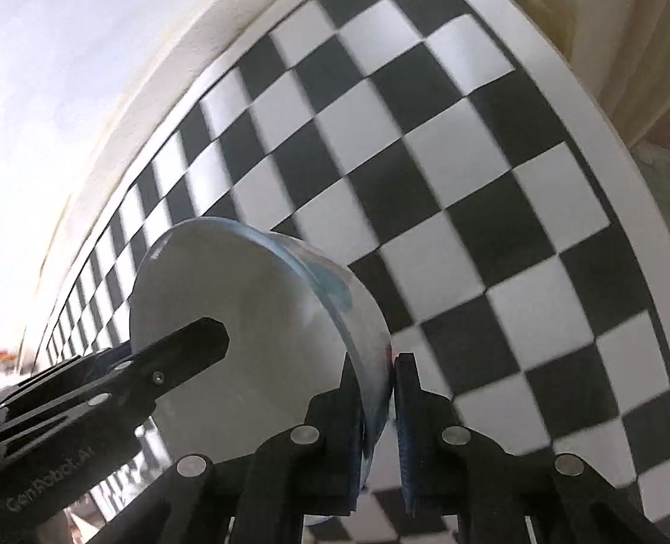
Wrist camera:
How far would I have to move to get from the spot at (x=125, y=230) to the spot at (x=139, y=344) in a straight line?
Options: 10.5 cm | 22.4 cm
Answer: 22.4 cm
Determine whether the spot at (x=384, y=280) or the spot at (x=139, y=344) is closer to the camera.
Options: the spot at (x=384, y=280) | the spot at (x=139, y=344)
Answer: the spot at (x=139, y=344)
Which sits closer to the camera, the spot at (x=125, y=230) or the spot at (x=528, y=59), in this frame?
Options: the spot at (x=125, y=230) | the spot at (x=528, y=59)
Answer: the spot at (x=528, y=59)
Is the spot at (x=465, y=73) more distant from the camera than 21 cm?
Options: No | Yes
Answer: No
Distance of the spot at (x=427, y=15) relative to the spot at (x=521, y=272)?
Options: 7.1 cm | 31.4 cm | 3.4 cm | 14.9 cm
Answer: 14.9 cm
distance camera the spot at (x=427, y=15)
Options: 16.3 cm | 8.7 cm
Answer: 16.3 cm
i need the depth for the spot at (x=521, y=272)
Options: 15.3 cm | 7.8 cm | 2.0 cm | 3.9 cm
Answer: 15.3 cm
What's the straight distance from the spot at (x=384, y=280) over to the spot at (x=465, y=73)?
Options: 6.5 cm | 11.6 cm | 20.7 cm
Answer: 11.6 cm
